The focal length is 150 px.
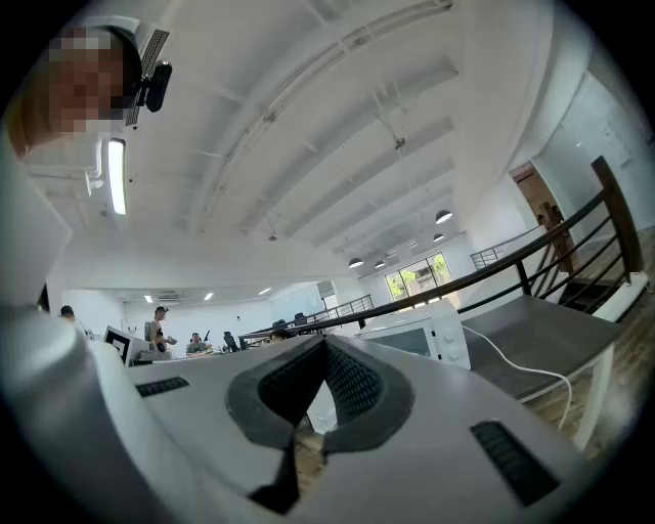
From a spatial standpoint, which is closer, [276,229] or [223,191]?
[223,191]

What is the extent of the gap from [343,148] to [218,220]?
3.112 m

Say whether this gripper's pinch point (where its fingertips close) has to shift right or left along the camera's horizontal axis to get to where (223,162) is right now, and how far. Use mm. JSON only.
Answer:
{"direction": "left", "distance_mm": 1553}

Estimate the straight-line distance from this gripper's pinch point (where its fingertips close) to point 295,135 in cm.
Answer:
281.9

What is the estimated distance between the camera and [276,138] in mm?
1961

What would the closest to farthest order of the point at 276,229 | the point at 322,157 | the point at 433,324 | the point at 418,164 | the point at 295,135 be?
the point at 433,324, the point at 295,135, the point at 322,157, the point at 418,164, the point at 276,229

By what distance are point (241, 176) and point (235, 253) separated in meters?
1.975

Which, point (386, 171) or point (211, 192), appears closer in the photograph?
point (211, 192)

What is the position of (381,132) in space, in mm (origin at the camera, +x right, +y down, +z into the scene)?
(998, -2382, 2281)

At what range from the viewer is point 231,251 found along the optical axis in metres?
3.560

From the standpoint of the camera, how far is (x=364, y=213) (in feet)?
14.865

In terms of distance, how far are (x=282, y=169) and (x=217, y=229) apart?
2296 mm

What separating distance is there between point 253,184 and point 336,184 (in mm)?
1835

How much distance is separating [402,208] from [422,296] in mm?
4360

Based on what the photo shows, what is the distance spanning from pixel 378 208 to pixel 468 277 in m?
3.822

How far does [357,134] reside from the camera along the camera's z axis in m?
2.182

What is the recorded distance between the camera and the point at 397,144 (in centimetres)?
180.8

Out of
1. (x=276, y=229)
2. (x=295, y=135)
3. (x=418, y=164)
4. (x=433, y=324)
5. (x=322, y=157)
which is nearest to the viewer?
(x=433, y=324)

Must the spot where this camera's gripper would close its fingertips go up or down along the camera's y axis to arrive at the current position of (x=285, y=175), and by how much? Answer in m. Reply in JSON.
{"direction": "up", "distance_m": 1.728}

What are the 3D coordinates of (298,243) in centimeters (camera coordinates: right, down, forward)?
(-95.7, -61.5, 507.5)

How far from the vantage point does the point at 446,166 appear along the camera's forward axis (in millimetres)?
3180

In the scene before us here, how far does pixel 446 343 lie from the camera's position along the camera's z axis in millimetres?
448

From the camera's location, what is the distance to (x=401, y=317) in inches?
27.02

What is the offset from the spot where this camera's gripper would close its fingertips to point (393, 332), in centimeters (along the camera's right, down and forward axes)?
(29.4, 25.3, 49.9)

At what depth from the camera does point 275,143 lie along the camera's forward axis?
2.036 metres

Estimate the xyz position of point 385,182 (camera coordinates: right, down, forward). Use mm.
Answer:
(1495, -2027, 3588)

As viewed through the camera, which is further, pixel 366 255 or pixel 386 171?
pixel 366 255
